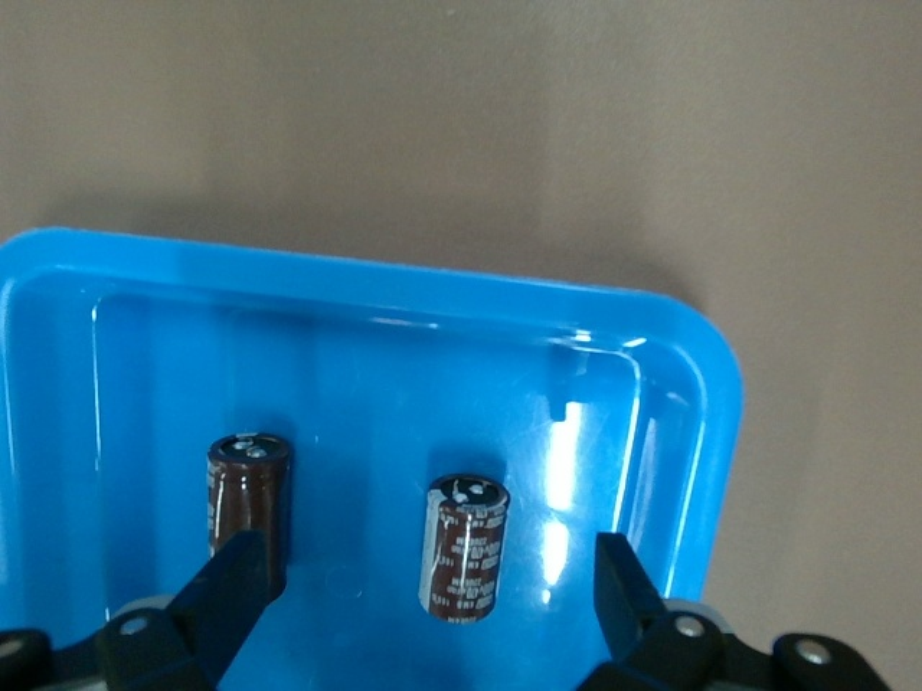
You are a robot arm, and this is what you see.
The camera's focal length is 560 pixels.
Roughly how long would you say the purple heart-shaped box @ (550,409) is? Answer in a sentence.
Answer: I can't see the purple heart-shaped box here.
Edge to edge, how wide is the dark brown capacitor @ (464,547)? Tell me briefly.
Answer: Something like 2.8 cm.
